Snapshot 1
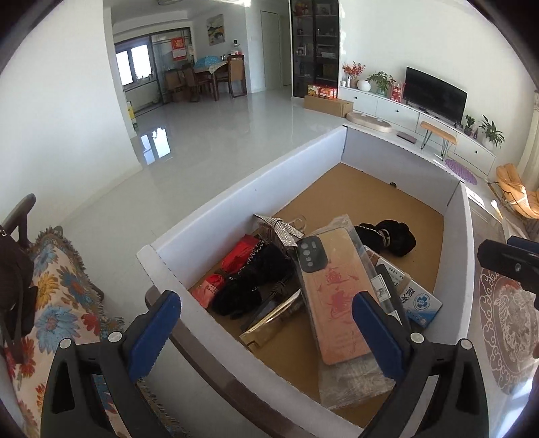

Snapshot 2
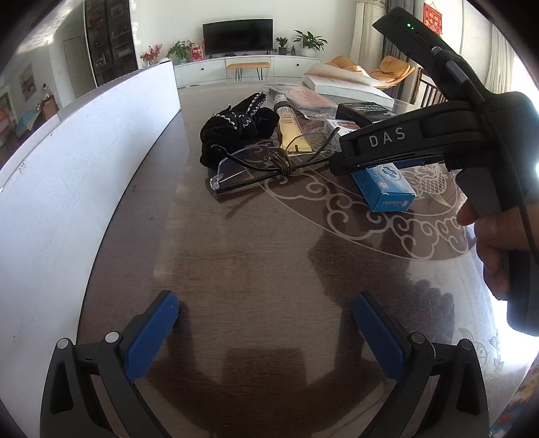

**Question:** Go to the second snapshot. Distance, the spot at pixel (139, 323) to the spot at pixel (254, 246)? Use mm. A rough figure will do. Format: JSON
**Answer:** {"value_mm": 87}

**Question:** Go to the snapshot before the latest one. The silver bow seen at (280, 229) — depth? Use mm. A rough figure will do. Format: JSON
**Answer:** {"value_mm": 244}

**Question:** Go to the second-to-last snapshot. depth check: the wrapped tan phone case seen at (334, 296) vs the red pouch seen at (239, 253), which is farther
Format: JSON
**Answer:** {"value": "red pouch"}

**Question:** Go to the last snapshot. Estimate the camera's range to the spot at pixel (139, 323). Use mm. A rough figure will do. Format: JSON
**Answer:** {"value_mm": 72}

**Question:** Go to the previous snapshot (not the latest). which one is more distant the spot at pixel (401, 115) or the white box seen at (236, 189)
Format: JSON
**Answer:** {"value": "spot at pixel (401, 115)"}

